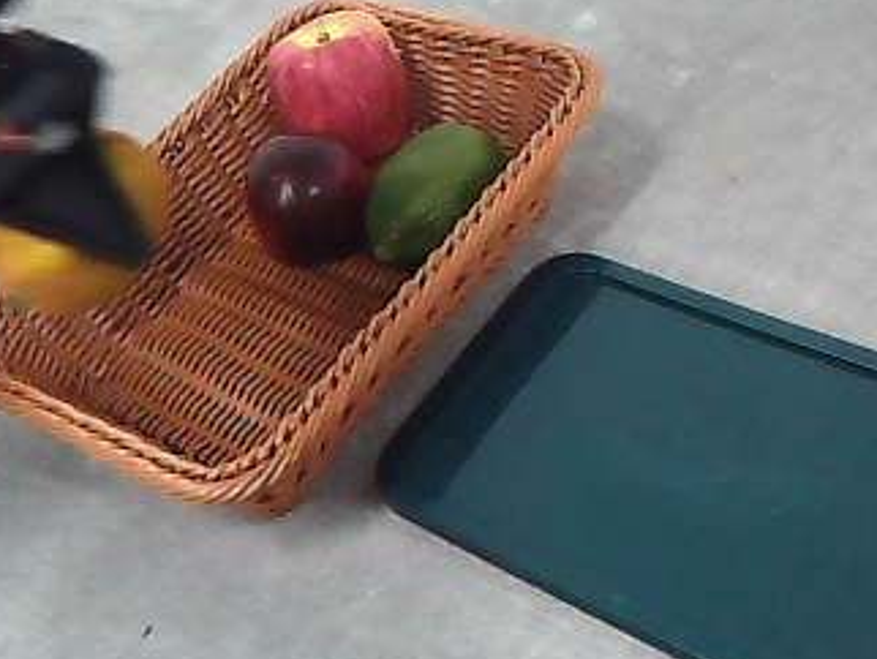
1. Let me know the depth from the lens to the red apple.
593 mm.
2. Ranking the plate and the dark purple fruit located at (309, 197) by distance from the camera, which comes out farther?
The dark purple fruit.
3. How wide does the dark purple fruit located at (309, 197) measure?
54 mm.
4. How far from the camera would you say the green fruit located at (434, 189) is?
553 mm.
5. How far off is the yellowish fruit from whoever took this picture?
462 mm.
